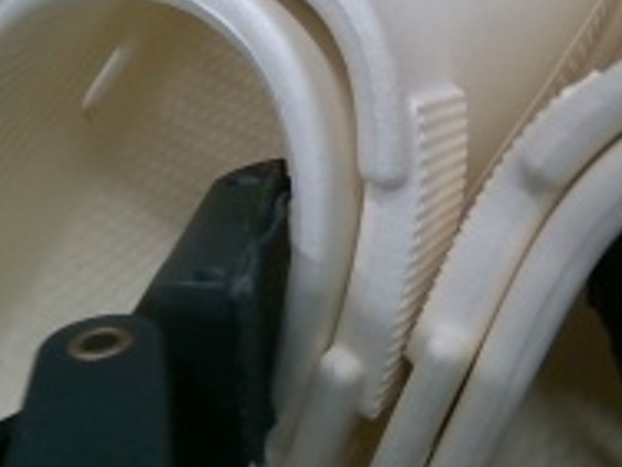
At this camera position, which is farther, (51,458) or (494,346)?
(494,346)

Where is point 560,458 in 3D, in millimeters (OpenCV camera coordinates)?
(49, 44, 139)

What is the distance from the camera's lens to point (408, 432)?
97 millimetres

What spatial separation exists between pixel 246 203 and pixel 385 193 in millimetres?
18

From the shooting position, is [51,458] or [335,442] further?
[335,442]

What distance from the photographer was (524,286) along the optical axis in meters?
0.085

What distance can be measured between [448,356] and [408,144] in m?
0.033

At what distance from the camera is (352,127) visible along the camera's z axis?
8.1cm

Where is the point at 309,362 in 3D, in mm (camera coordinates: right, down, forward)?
(0, 15, 86)

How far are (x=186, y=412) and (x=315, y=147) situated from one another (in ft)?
0.101

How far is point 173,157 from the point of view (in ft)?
0.608

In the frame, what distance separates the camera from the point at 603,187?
0.070 m

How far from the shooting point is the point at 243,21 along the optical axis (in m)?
0.079

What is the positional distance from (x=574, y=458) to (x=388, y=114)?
95mm

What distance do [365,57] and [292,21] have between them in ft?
0.035

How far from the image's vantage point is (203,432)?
0.254 ft

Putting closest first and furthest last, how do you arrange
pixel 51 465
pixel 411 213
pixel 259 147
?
pixel 51 465, pixel 411 213, pixel 259 147

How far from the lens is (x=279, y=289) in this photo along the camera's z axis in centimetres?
8.3

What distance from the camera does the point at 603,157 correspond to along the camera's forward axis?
7.1 centimetres

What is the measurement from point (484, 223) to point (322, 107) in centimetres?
2.2

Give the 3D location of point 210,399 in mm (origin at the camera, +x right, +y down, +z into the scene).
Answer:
(-10, 17, 76)

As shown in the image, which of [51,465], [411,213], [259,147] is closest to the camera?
[51,465]
